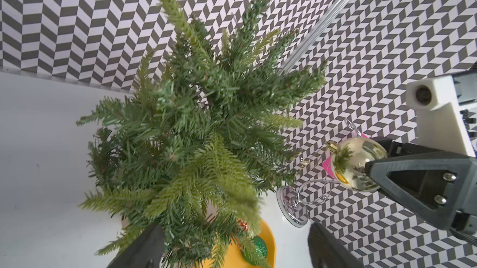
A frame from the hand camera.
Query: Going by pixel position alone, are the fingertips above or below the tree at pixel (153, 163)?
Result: Below.
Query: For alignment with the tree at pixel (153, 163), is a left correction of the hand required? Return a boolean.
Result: true
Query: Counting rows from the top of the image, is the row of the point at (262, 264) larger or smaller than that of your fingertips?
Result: Larger.
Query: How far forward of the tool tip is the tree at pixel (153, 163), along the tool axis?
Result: About 82 mm.
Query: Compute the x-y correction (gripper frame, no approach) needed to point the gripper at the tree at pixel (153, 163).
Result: Left: 66 mm and down: 32 mm.
